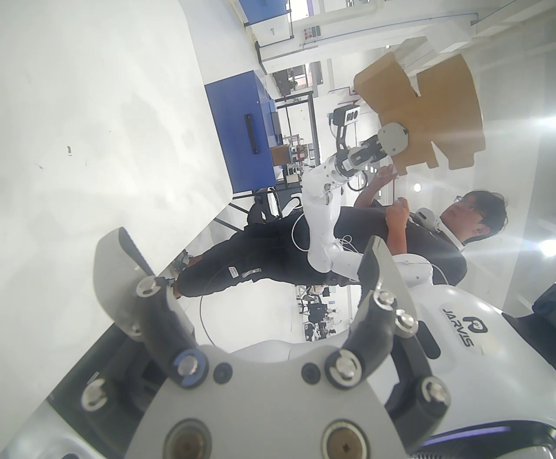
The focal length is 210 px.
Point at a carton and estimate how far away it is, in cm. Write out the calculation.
Position in the image: (428, 108)
Edges: (380, 121), (477, 100)
Size in the image = √((477 − 380)² + (121 − 100)²) = 99 px
True size ≈ 15.1 cm
Depth = focal length × true size ÷ size in the image = 210 × 15.1 ÷ 99 = 32.0 cm
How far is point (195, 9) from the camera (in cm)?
219.7
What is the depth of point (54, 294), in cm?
19.6
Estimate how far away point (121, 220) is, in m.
0.291
